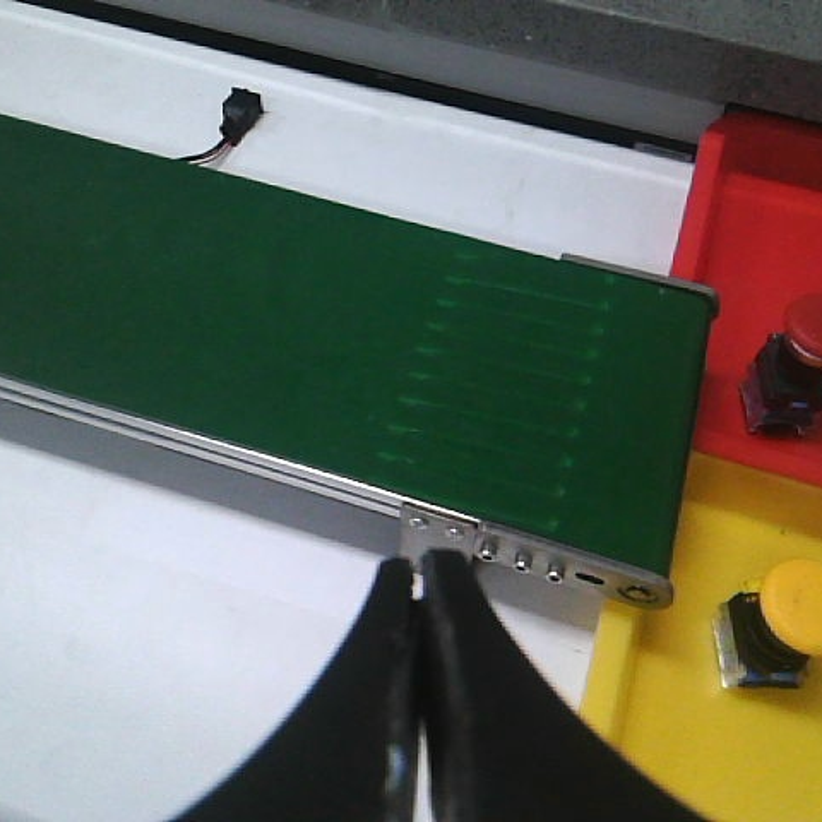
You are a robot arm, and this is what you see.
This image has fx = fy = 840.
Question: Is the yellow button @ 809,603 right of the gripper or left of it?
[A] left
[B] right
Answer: B

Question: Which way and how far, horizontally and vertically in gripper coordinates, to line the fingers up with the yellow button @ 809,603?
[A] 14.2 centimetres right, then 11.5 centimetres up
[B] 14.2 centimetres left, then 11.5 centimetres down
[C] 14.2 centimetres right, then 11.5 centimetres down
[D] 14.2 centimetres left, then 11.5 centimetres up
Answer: C

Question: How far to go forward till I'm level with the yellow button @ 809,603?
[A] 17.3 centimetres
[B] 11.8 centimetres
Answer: A

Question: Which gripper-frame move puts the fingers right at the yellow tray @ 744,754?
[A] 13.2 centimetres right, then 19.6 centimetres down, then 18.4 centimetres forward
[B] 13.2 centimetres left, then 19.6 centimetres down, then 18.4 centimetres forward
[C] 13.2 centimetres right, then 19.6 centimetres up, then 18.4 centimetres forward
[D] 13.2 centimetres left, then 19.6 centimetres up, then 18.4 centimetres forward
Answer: A

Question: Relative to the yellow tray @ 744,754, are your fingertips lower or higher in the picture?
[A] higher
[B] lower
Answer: A

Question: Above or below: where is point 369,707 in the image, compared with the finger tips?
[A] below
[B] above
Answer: A

